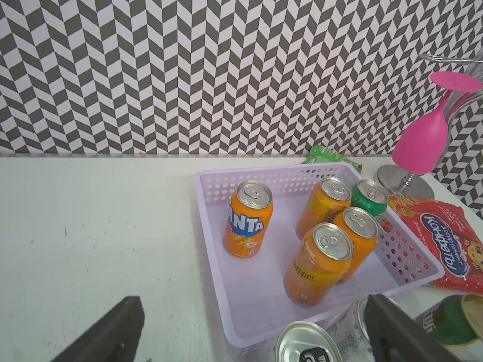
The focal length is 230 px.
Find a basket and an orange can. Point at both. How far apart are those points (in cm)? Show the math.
Basket: pixel (258, 309), depth: about 34.2 cm
Orange can: pixel (251, 203), depth: about 32.8 cm
Offset across the image: about 14.6 cm
Depth offset = 34.2 - 32.8 = 1.4 cm
Total distance = sqrt(offset across the image^2 + depth offset^2) = sqrt(14.6^2 + 1.4^2) = 14.7 cm
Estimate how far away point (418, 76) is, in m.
0.610
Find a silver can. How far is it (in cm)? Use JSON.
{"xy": [304, 342], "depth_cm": 19.8}
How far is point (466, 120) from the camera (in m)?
0.696
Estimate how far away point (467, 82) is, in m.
0.404
